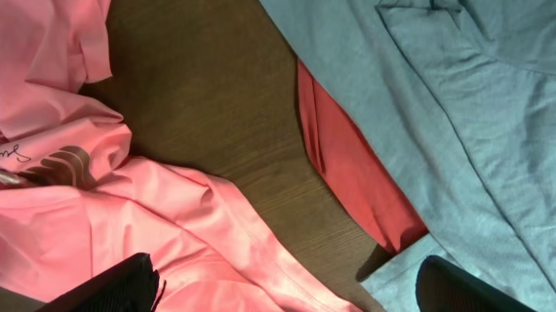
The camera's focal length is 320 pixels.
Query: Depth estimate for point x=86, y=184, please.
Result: 0.279 m
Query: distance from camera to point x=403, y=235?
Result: 0.269 m
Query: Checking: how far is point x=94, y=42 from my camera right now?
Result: 0.277 m
